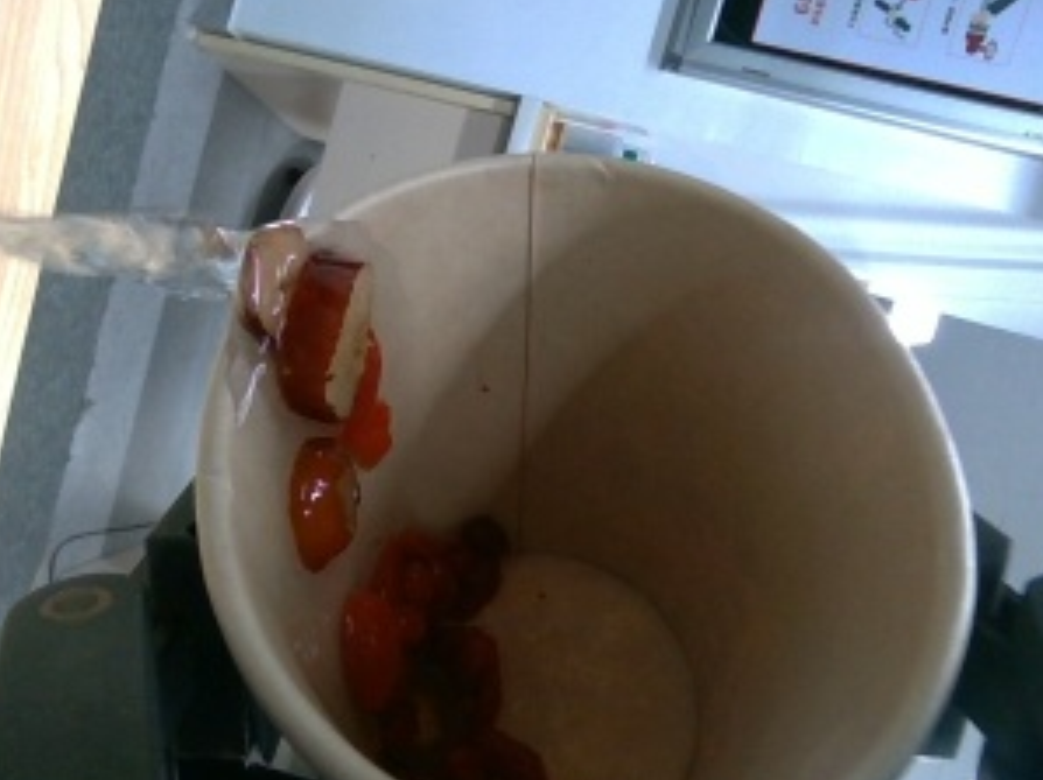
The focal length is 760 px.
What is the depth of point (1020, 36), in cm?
125.9
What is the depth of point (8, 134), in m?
0.40
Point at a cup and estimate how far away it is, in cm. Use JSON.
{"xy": [712, 421], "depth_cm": 11.3}
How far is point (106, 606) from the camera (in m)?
0.07
